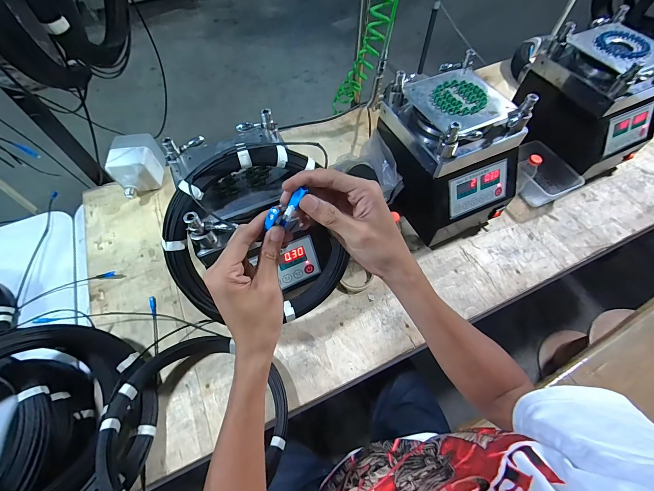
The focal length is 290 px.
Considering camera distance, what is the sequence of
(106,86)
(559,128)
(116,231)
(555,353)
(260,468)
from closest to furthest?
(260,468)
(116,231)
(559,128)
(555,353)
(106,86)

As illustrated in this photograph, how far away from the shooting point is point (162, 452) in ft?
1.720

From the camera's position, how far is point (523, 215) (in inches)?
30.22

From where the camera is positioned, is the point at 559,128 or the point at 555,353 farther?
the point at 555,353

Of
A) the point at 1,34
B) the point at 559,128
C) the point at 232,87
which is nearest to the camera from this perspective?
the point at 1,34

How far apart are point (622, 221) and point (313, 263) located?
809 mm

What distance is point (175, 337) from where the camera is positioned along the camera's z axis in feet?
2.044

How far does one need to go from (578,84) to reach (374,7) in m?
0.539

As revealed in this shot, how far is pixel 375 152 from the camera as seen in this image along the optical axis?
0.688 meters

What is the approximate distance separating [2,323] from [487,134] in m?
1.094

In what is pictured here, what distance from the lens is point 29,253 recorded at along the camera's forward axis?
756mm

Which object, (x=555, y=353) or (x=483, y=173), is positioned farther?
(x=555, y=353)

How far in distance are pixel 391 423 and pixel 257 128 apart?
627 millimetres

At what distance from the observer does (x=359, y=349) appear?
0.611 m

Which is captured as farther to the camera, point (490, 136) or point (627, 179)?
point (627, 179)

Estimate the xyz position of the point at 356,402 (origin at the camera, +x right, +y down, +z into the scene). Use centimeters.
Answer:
(11.9, 62.8, 117.9)

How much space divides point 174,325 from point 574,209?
40.46 inches

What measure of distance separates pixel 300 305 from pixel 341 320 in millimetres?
148

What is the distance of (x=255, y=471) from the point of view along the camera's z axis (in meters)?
0.307

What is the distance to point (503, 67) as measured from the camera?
43.42 inches

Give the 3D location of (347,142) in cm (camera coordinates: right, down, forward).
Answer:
(6.3, -32.2, 92.4)

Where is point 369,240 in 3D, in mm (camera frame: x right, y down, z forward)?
(41, -5, 285)

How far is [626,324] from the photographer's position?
80.5 centimetres
